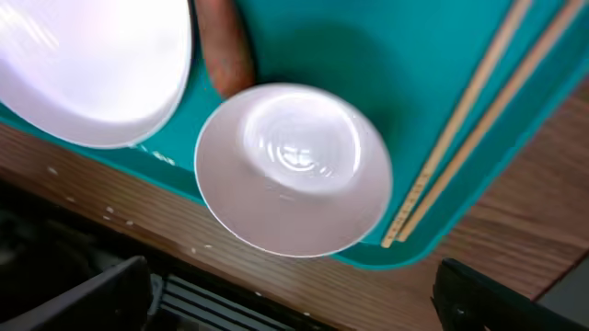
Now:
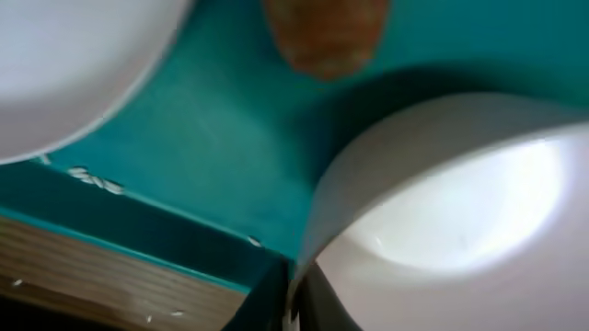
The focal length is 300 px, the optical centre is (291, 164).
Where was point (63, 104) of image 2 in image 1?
[150, 119]
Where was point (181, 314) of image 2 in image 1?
[210, 247]
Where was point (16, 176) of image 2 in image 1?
[132, 156]
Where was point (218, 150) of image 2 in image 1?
hidden
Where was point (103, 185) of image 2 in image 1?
[167, 160]
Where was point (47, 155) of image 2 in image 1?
[144, 146]
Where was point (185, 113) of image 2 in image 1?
[198, 121]
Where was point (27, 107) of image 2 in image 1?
[138, 122]
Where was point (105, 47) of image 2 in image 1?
[164, 96]
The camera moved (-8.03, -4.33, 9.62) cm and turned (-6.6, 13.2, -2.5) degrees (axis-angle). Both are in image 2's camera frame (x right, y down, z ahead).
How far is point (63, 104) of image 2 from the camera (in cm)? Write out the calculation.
Match in image 1: (150, 119)
Lens distortion: small
Corrected for the turn = (150, 119) rotated by (6.6, -13.2, 2.5) degrees = (51, 64)
Shift in y = 64 - 104 = -40 px
Pixels from centre = 64 - 164 = -100 px
Depth = (focal length * move down - pixels from centre * move ahead) / shift = (300 * (-4.33) - (-100) * 9.62) / (-40) = (-1299 - (-962)) / (-40) = -337 / (-40) = 8.4 cm
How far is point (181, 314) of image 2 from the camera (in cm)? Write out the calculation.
Match in image 1: (210, 247)
Lens distortion: small
Corrected for the turn = (210, 247) rotated by (6.6, -13.2, 2.5) degrees = (129, 211)
Shift in y = 211 - 314 = -103 px
Pixels from centre = 211 - 164 = 47 px
Depth = (focal length * move down - pixels from centre * move ahead) / shift = (300 * (-4.33) - 47 * 9.62) / (-103) = (-1299 - 452.14) / (-103) = -1751.14 / (-103) = 17.0 cm
